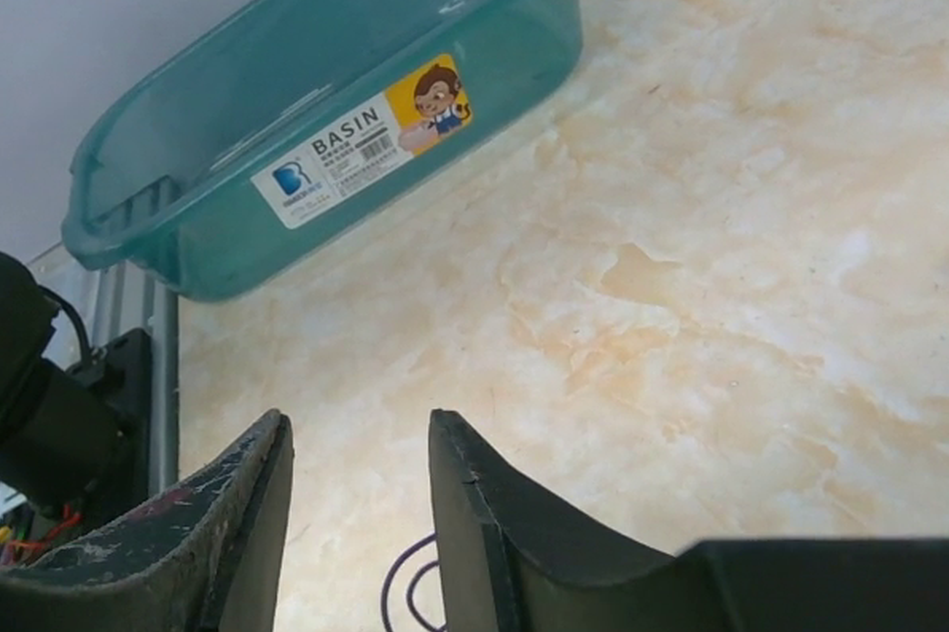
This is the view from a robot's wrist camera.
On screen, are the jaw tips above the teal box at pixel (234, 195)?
no

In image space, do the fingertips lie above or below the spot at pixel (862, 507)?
above

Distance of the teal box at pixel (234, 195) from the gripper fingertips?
25.2cm

